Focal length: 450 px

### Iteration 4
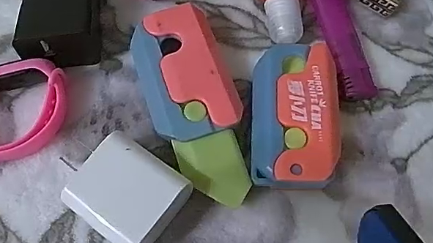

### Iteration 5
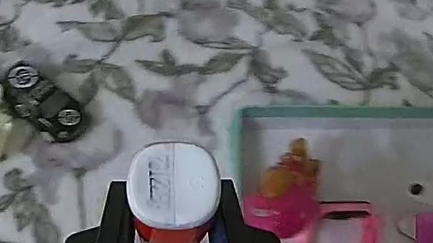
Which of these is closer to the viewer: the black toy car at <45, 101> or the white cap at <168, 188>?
the white cap
